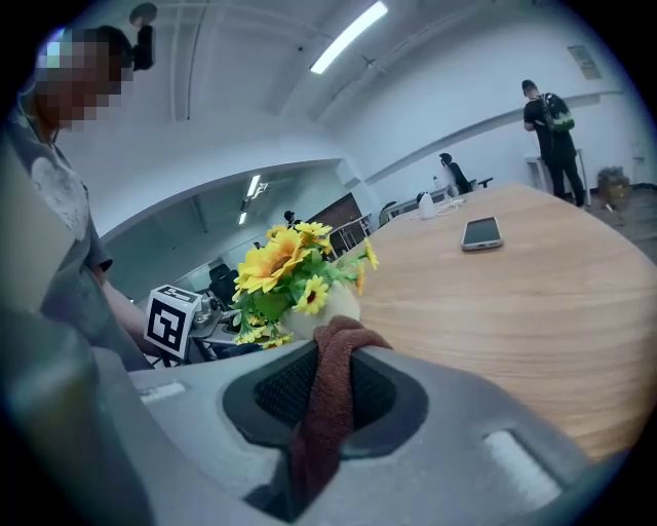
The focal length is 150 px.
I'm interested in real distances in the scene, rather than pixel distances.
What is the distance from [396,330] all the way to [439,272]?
0.140 meters

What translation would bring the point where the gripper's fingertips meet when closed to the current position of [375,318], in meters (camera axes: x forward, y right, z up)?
(0.113, 0.074, -0.030)

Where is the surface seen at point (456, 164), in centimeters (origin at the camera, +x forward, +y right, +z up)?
(149.4, 165.1, 128.7)

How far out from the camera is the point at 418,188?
8.491 ft

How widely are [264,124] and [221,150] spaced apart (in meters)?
0.928

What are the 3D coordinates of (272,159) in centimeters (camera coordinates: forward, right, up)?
(204.8, -88.5, 158.8)

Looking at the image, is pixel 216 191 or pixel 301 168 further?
pixel 301 168

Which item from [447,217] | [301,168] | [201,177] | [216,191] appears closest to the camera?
[447,217]

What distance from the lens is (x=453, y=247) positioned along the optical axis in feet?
0.938

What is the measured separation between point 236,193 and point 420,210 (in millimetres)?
5177

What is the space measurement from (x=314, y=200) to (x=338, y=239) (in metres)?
1.384

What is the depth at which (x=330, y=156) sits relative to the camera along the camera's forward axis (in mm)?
2758

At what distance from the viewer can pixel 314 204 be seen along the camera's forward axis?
453.8 centimetres

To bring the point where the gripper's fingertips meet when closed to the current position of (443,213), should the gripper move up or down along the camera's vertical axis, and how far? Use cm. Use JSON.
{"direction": "up", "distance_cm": 26.5}

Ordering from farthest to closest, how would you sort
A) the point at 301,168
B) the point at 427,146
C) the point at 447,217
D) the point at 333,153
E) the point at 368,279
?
the point at 301,168 > the point at 333,153 > the point at 427,146 > the point at 447,217 > the point at 368,279

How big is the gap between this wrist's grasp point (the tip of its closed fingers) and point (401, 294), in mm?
185

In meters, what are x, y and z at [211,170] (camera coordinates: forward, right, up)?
(1.530, -1.518, 1.196)

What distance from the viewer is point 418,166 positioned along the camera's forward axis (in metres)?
2.369

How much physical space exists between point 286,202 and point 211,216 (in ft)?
8.628

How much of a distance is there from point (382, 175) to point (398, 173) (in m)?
0.360

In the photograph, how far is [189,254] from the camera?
4205 mm

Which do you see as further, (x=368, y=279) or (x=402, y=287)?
(x=368, y=279)

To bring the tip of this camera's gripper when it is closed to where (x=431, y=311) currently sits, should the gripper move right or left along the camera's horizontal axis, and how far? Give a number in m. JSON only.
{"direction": "right", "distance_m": 0.138}

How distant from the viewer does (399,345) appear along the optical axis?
0.511 ft

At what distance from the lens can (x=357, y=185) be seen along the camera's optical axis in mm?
3274

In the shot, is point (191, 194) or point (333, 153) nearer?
point (191, 194)

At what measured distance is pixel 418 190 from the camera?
260.5 centimetres
